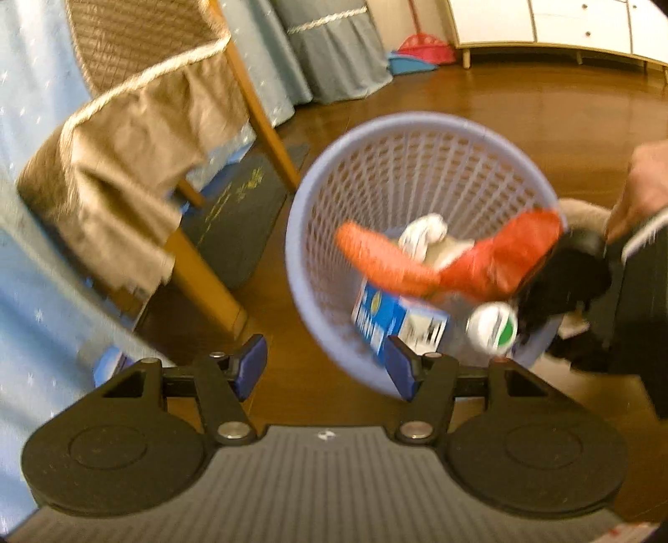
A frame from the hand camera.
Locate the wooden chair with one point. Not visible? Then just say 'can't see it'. (267, 125)
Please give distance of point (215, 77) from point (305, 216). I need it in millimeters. about 352 mm
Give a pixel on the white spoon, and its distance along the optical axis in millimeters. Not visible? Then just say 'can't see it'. can't see it
